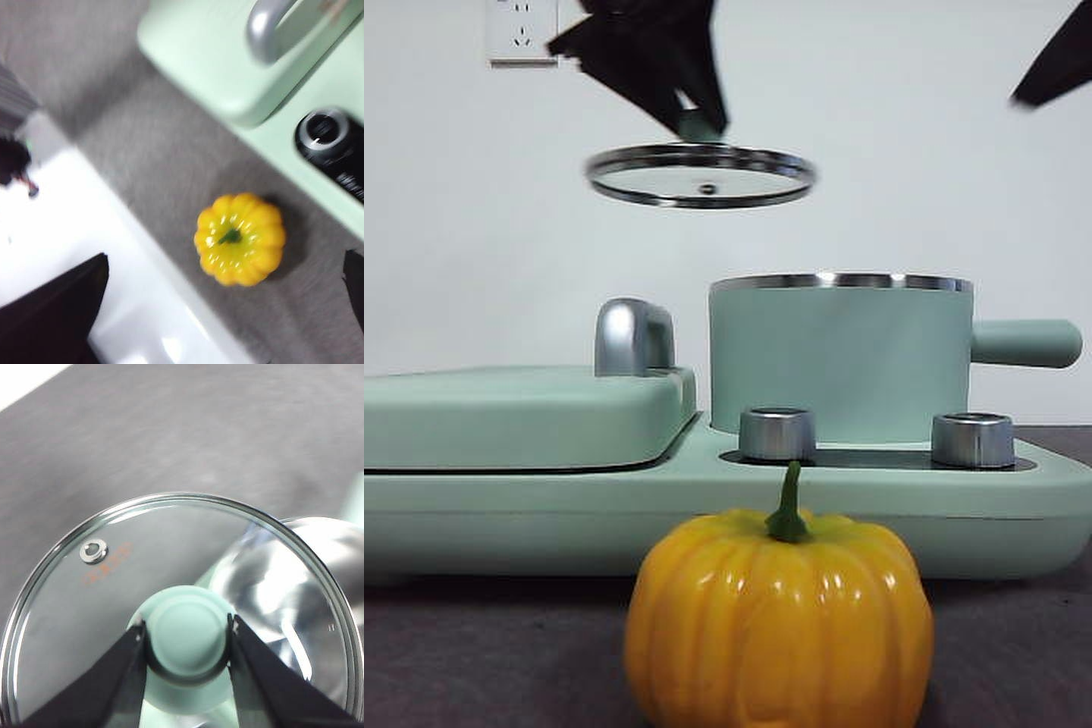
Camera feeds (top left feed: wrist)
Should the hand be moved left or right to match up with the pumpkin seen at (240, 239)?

Right, that's it.

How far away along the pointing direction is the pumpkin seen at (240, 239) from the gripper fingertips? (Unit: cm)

About 14.1 cm, forward only.

